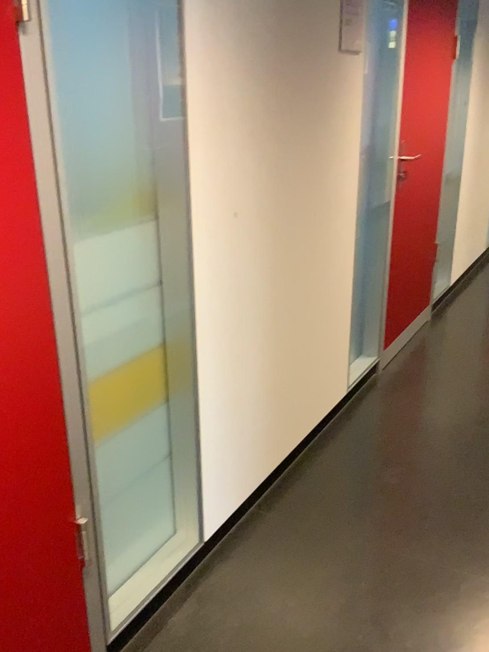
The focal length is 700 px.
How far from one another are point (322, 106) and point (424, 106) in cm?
143

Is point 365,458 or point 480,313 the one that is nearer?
point 365,458

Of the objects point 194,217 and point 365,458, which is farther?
point 365,458

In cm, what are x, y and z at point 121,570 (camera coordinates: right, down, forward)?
(-34, 67, 189)

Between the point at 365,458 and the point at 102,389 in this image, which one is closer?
the point at 102,389

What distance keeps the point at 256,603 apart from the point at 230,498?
383 mm

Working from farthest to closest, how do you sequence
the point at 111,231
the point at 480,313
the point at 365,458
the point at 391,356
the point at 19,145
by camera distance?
1. the point at 480,313
2. the point at 391,356
3. the point at 365,458
4. the point at 111,231
5. the point at 19,145

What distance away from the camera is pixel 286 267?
2362 millimetres

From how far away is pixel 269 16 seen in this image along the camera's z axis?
6.62ft

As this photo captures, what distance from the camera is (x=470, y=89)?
4.54m

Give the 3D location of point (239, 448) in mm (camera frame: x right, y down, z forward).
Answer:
(-14, 401, 2275)

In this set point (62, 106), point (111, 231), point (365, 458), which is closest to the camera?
point (62, 106)

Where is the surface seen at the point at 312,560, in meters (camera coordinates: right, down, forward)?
(0.21, 0.73, 2.17)

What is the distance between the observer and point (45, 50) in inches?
50.4

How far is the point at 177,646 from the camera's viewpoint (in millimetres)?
1830

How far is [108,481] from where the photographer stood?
1.78 meters

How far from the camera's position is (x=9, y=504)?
4.47 feet

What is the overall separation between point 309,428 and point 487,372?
1235mm

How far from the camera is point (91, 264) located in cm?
165

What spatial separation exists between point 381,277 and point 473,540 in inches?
57.2

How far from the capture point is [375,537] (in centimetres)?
227

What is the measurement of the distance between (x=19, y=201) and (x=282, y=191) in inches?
44.3

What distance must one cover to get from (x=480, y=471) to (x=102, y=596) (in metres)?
1.58
